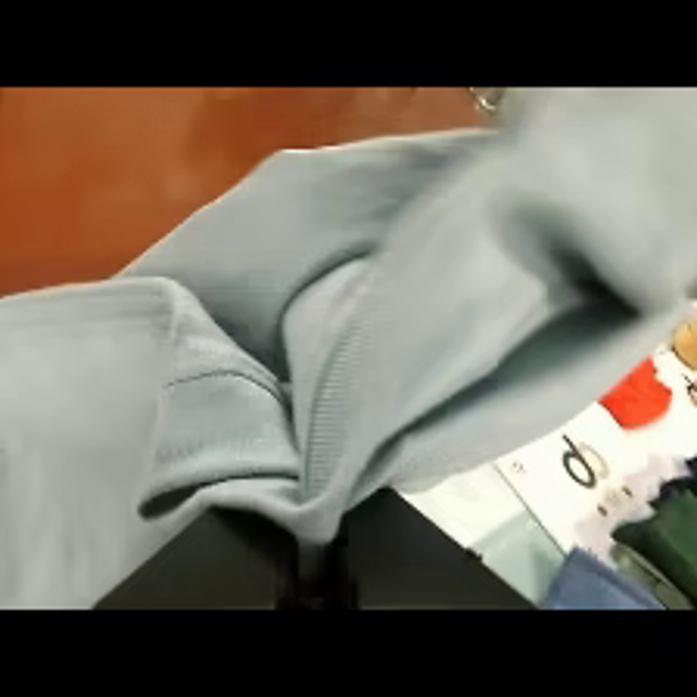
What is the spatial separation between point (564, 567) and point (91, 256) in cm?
62.7

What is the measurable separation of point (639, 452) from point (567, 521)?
11.17 inches

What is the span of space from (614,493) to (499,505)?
0.250 meters

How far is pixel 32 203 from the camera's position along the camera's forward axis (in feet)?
2.531

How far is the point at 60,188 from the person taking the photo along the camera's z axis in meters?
0.813

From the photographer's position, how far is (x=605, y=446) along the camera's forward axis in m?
1.125

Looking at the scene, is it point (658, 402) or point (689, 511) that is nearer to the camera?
point (689, 511)

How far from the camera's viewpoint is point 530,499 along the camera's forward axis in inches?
37.13

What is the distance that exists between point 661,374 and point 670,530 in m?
0.580

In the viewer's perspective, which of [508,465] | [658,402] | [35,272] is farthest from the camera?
[658,402]

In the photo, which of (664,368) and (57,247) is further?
(664,368)

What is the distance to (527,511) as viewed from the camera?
929mm

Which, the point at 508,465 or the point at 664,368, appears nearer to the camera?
the point at 508,465

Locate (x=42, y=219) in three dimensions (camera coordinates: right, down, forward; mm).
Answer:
(-290, -145, 766)

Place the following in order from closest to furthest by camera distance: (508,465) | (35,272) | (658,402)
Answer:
(35,272) → (508,465) → (658,402)

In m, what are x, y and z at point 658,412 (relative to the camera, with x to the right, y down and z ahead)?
(0.570, 0.088, 1.277)

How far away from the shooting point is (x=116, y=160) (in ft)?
2.960

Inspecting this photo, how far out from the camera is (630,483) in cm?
109.3

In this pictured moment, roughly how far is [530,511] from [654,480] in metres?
0.322

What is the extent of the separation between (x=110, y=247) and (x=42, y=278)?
9.9 centimetres

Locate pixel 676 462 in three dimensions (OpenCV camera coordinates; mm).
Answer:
(574, 165, 1218)

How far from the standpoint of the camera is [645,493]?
43.29 inches

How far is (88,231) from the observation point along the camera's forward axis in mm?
790
